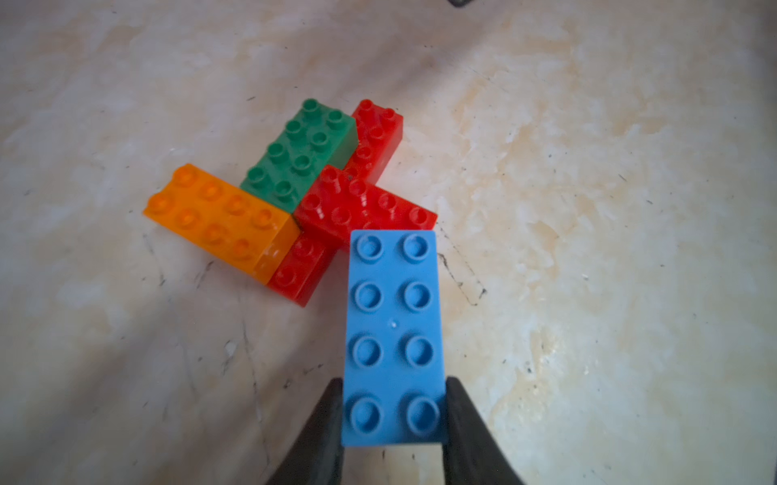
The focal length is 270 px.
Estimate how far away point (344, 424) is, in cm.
7.9
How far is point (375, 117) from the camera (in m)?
0.175
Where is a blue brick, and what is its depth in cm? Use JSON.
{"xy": [395, 367], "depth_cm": 8.3}
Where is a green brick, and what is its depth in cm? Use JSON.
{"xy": [317, 142], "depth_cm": 14.3}
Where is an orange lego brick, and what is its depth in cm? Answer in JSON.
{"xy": [214, 214], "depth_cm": 12.7}
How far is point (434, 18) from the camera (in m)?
0.247
